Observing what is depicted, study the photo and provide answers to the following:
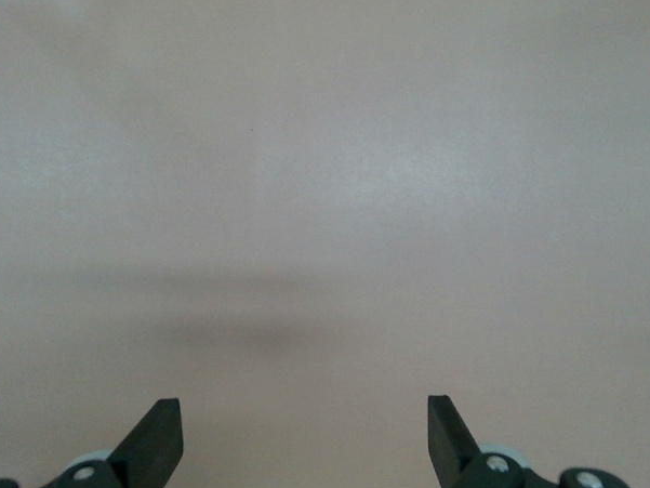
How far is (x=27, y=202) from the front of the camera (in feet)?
2.080

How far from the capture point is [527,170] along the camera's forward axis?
60.8 centimetres

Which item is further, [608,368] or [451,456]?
[608,368]

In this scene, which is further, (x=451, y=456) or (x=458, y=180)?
(x=458, y=180)

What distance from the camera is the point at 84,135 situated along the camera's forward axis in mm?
625

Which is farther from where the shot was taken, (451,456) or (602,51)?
(602,51)

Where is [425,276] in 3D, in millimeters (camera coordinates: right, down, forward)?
(151, 49, 623)

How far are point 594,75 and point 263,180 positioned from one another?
1.655 ft

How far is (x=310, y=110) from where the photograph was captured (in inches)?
24.13

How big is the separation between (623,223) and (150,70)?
73.3cm

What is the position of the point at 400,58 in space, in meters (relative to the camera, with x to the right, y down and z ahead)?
(0.109, -0.267, 0.604)

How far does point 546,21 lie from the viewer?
0.594 metres

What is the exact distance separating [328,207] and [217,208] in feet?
0.538

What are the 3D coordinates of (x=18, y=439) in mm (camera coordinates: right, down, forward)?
(-481, 308, 658)

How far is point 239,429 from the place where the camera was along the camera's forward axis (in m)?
0.647

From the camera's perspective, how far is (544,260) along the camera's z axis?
2.021 feet

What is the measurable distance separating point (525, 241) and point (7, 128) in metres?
0.788

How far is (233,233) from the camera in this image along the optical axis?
2.061ft

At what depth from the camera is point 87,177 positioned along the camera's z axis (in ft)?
2.064

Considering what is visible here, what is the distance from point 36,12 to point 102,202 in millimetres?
287

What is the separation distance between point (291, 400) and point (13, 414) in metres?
0.437
